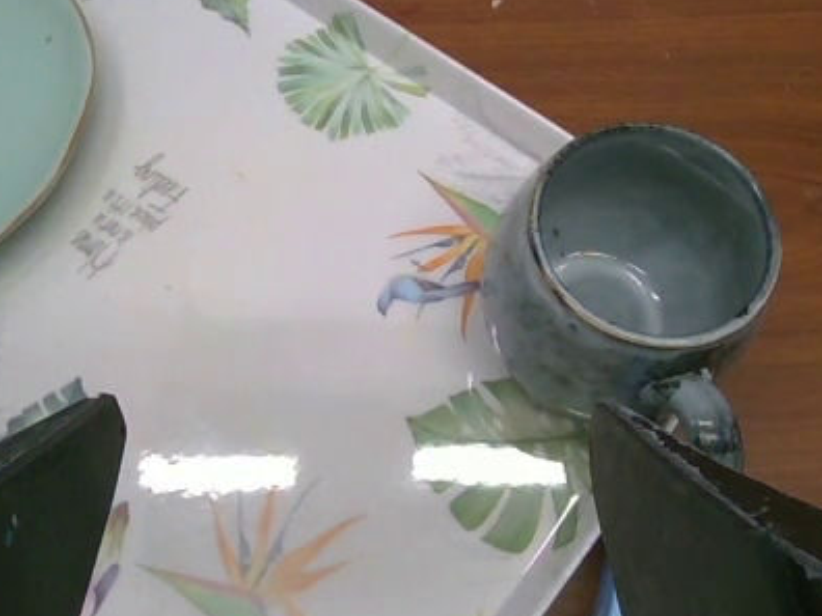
Q: Which border of the image, left or right, is nearer to the mug?
[A] left
[B] right
A: [B] right
Q: If the camera rolled a full turn around its lens axis, which side of the image would the mug be on, right or left?
[A] right
[B] left
A: [A] right
